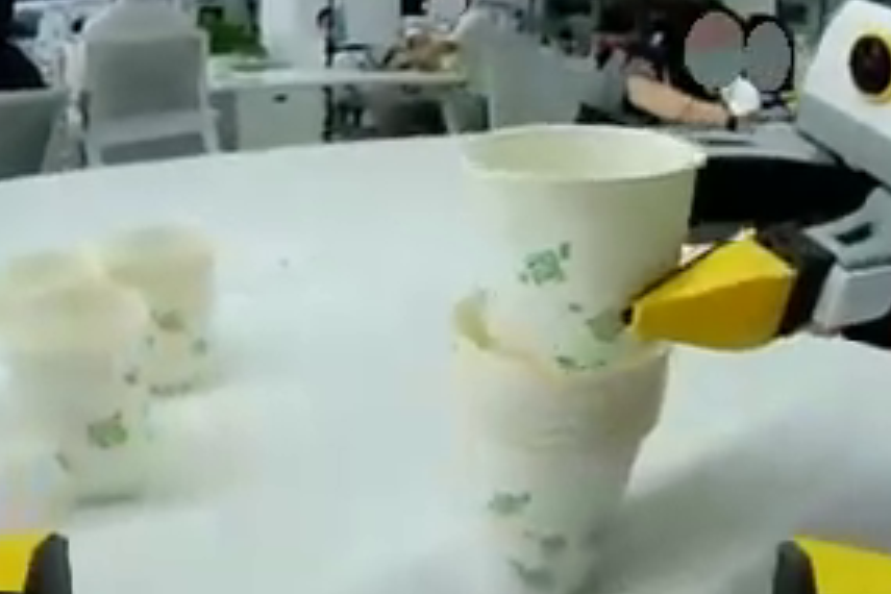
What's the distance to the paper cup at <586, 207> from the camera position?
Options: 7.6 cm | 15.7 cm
15.7 cm
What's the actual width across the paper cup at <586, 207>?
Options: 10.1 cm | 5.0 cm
5.0 cm
